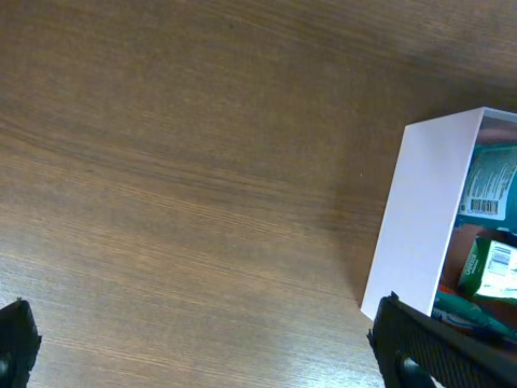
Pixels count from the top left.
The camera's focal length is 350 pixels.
Question: Should the TCP slide left or right to align with the green packet @ column 506, row 273?
Answer: Right

Question: Robot, how far forward along the tool axis is the green packet @ column 506, row 273 from your fingertips? No need to be exact.
Answer: 186 millimeters

